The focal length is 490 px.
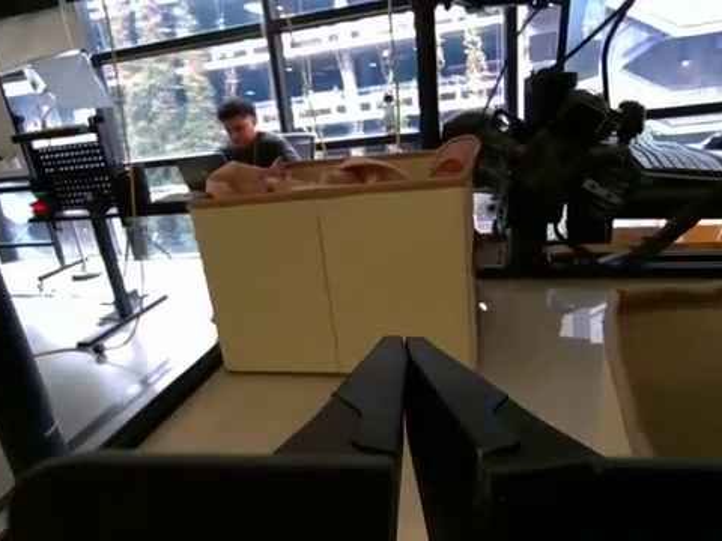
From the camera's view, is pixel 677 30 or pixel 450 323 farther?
pixel 677 30

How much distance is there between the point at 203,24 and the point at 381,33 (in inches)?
45.85

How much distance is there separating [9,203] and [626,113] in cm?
401.8

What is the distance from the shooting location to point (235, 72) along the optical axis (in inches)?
127.67

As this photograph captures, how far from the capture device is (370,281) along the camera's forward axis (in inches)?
18.93

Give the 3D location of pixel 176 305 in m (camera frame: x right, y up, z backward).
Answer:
(-1.202, -0.231, -3.120)

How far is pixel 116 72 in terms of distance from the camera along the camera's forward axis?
3.320m

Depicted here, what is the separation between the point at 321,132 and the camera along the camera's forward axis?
3.282m

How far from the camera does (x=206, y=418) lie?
18.91 inches

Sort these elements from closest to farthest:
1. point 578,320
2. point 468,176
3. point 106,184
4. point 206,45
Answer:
1. point 468,176
2. point 578,320
3. point 106,184
4. point 206,45

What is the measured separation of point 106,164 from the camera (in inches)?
81.44

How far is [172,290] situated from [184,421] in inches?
119.79

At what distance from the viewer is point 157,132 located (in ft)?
11.314

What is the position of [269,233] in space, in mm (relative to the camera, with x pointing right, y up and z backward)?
(-92, 37, -489)

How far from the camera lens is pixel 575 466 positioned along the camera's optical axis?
3.7 centimetres

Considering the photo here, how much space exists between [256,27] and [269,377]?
3140 millimetres

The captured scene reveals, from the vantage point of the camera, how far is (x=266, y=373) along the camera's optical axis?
1.818ft

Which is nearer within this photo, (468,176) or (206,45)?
(468,176)

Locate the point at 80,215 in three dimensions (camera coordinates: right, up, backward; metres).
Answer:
(-1.308, 0.255, -2.211)

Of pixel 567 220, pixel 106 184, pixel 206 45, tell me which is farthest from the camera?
pixel 206 45

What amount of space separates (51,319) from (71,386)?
103.1 cm

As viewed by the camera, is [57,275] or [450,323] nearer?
[450,323]

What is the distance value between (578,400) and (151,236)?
3.334 meters
